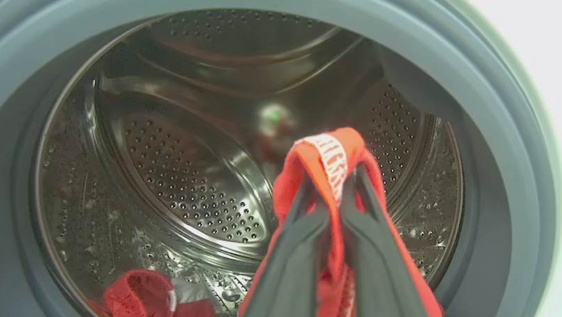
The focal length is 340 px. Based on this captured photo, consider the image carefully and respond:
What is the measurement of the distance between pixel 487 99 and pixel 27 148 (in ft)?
0.773

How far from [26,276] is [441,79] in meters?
0.260

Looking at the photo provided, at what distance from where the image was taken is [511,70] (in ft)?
0.404

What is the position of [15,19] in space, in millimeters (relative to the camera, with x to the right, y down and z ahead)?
(-92, -49, 125)

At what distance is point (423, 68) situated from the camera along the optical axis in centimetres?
12.6

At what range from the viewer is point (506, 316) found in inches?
7.20

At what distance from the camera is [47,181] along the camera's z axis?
248mm

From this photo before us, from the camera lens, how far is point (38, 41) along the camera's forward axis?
12.7 cm

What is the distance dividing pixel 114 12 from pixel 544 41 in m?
0.164

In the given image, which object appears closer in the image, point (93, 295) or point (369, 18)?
point (369, 18)

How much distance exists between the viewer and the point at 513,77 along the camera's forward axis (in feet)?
0.409

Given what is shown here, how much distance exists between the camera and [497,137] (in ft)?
0.441

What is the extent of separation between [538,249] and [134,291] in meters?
0.299

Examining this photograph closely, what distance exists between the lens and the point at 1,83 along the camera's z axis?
0.445 ft

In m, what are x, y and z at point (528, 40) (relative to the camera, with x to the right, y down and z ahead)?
(0.099, -0.046, 0.118)

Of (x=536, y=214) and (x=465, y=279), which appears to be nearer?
(x=536, y=214)

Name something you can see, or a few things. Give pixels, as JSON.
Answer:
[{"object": "clothes", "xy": [323, 149]}]

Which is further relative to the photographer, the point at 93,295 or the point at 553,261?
the point at 93,295
